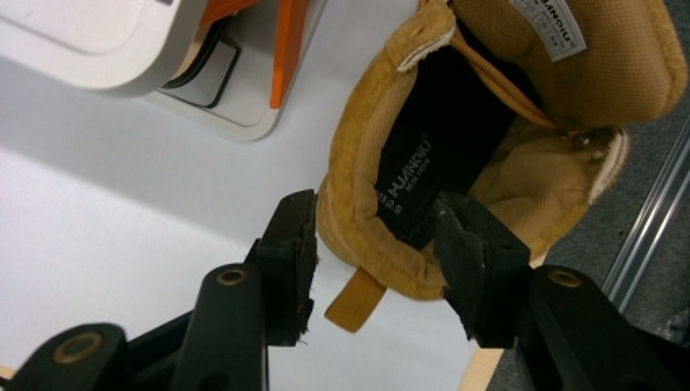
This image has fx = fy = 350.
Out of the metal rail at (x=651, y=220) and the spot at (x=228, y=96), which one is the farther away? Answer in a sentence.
The metal rail at (x=651, y=220), it's more distant.

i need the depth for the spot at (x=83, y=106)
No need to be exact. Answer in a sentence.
The depth is 26 centimeters.

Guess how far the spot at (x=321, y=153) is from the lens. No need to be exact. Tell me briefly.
Somewhere near 27 centimeters.

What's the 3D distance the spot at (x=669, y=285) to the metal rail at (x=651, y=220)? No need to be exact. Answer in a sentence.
I'd say 18 centimeters.

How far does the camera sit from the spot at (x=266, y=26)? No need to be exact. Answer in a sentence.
The camera is 25 centimeters from the spot at (x=266, y=26).

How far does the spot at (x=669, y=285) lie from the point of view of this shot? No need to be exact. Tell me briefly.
Somewhere near 93 centimeters.

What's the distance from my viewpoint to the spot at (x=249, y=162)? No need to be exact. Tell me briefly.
Roughly 27 centimeters from the viewpoint.

